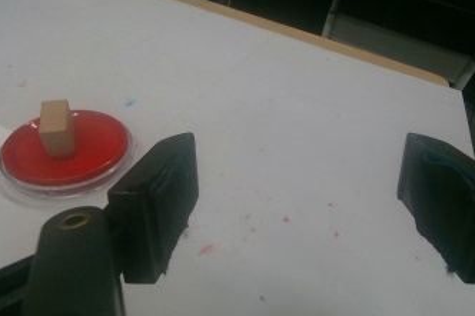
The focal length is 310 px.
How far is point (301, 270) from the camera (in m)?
0.192
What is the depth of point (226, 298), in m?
0.172
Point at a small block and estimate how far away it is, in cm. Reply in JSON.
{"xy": [56, 126], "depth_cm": 19.4}
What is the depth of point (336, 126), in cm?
31.9
